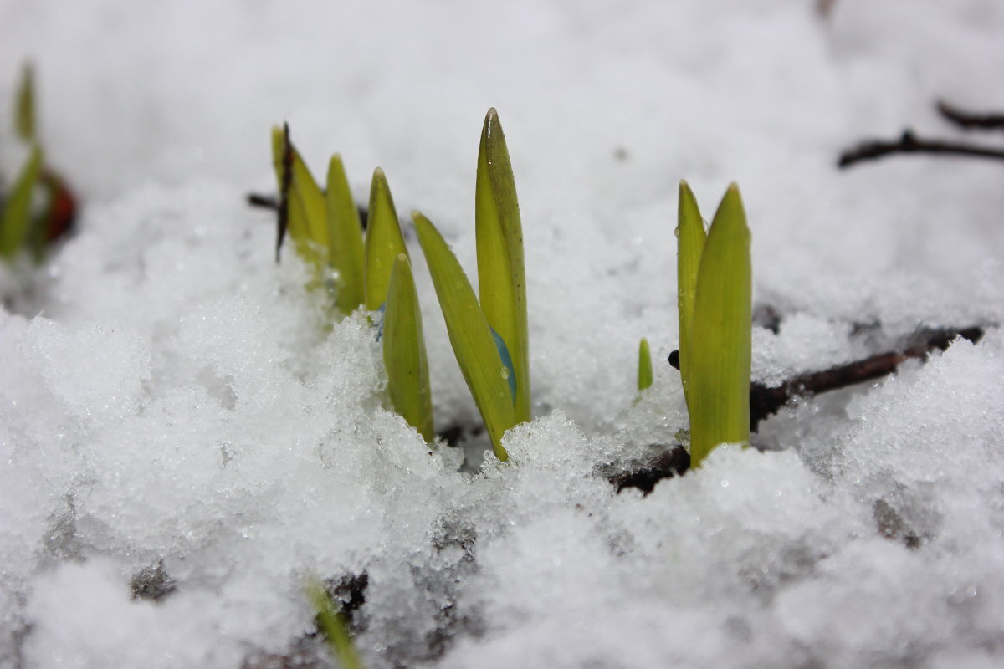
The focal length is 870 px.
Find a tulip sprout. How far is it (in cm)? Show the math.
Position in the image: (714, 322)
Edges: (699, 464), (729, 187)
Apparent span = √((729 - 699)² + (464 - 187)²) = 279 px
True span ≈ 4.7 cm
Distance = focal length × true span / apparent span = 870 × 4.7 / 279 = 14.7 cm
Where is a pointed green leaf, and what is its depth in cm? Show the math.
Position in the image: (502, 256)
Edges: (490, 111), (520, 421)
Apparent span = √((520 - 490)² + (421 - 111)²) = 311 px
True span ≈ 5.7 cm
Distance = focal length × true span / apparent span = 870 × 5.7 / 311 = 15.9 cm
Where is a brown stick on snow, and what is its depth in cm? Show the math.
Position in the image: (848, 373)
Edges: (750, 407), (980, 329)
Apparent span = √((980 - 750)² + (407 - 329)²) = 243 px
True span ≈ 4.9 cm
Distance = focal length × true span / apparent span = 870 × 4.9 / 243 = 17.5 cm
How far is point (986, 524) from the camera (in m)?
0.144
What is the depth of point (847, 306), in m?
0.206
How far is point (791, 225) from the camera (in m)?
0.246
